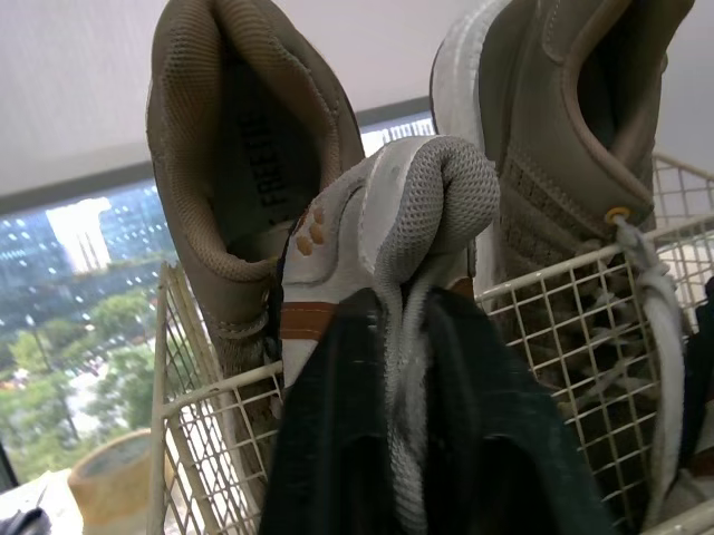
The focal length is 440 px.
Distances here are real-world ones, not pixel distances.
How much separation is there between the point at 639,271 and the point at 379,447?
13.4 cm

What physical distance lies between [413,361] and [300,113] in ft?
0.294

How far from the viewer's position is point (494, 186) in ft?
0.282

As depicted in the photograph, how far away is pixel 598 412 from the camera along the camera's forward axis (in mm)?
161

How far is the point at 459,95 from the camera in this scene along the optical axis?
0.188 metres

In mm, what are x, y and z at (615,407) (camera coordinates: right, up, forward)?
(93, -50, 157)

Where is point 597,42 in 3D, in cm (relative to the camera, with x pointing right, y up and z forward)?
(8.4, 7.9, 15.1)

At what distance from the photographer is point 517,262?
0.175 metres

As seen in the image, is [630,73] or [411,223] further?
[630,73]

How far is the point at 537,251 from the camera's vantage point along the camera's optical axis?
0.168 meters

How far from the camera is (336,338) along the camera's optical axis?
79 mm

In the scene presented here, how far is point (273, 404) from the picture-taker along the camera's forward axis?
0.136m

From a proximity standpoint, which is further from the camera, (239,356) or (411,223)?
(239,356)

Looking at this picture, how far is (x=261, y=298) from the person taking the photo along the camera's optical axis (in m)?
0.133

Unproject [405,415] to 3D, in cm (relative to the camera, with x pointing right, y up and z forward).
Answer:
(0.8, -2.5, 7.7)

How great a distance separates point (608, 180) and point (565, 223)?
0.067 ft

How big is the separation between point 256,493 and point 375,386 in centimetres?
10.6

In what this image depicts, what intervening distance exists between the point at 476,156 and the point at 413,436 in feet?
0.175

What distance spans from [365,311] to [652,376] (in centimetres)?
11.9

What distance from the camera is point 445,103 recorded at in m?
0.196
